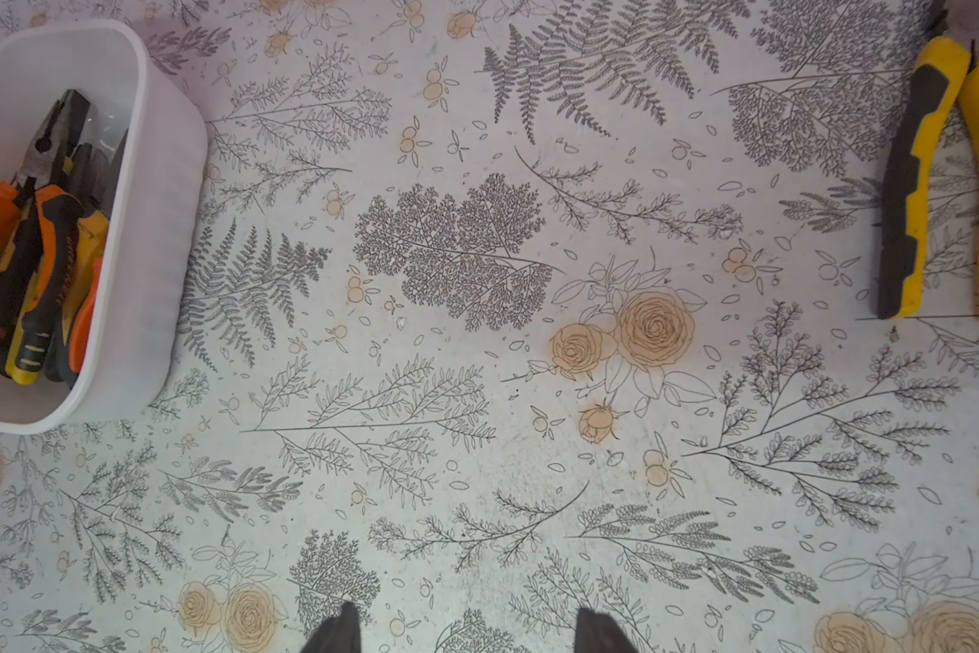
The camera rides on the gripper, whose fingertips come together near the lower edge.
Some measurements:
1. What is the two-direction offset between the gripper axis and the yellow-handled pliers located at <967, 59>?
The in-plane displacement from the gripper axis to the yellow-handled pliers located at <967, 59> amounts to 22.7 centimetres to the right and 11.5 centimetres up.
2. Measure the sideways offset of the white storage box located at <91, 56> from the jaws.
For the white storage box located at <91, 56>: 25.9 centimetres to the left.
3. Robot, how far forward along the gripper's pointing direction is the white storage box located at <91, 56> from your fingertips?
31.8 centimetres from the fingertips.
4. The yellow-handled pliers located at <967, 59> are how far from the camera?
Somewhere near 21.1 centimetres.
